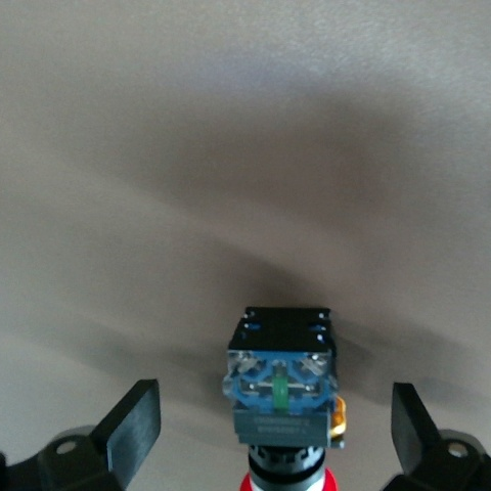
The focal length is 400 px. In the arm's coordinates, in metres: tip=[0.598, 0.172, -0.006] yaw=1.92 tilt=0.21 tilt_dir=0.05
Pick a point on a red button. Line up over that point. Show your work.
Red button: at (280, 393)
Where the gripper would land: (279, 391)
Gap right in the picture ~ 0.005 m
Gap up in the picture ~ 0.022 m
Picture right, in the arm's axes = (cos(yaw), sin(yaw)) = (cos(1.92), sin(1.92)) = (-0.342, 0.940)
Picture up, in the arm's axes = (-sin(yaw), cos(yaw)) = (-0.940, -0.342)
Move = gap right * picture right + gap up * picture up = 0.005 * (-0.342, 0.940) + 0.022 * (-0.940, -0.342) = (-0.022, -0.003) m
Target = tip + move = (0.598, 0.172) + (-0.022, -0.003) = (0.576, 0.169) m
Distance to move = sqrt((-0.022)**2 + (-0.003)**2) = 0.022 m
Lined up already (within 0.02 m)? 0.022 >= 0.02, so no
